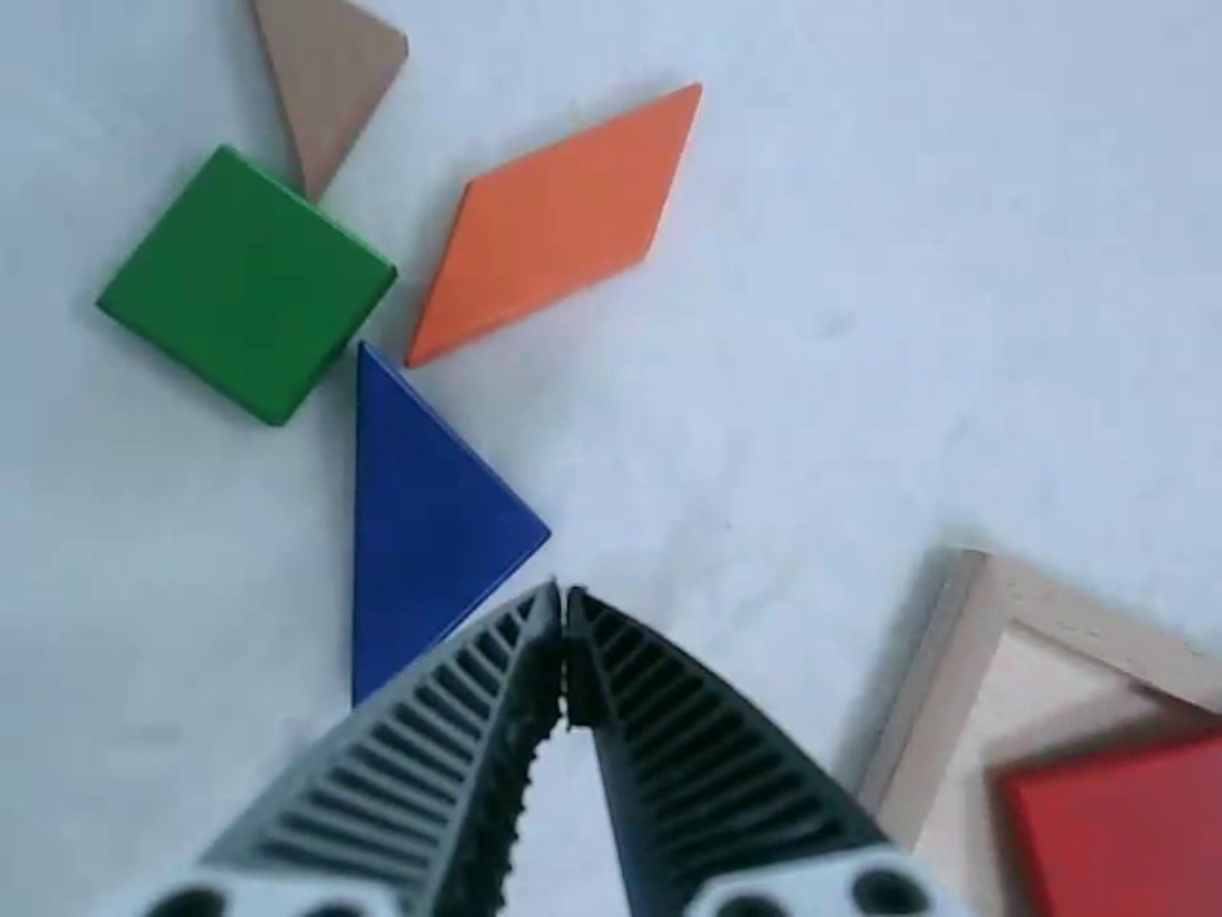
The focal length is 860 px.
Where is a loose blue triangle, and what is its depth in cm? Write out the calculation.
Location: (422, 518)
Opposite edges: (353, 523), (546, 526)
Apparent size = sqrt((546 - 353)**2 + (526 - 523)**2) = 193 px
Real size ~ 3.3 cm
Distance = focal length * real size / apparent size = 860 * 3.3 / 193 = 14.7 cm
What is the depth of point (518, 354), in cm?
16.4
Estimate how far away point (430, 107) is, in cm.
16.2
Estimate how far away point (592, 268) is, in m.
0.157
